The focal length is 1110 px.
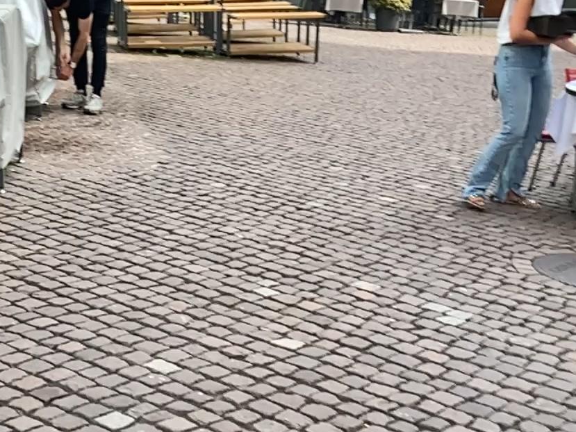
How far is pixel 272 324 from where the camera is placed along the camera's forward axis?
4.30 metres

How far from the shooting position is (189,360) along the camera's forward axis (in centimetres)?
383

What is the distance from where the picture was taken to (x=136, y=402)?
3431 mm

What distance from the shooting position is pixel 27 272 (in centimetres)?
464
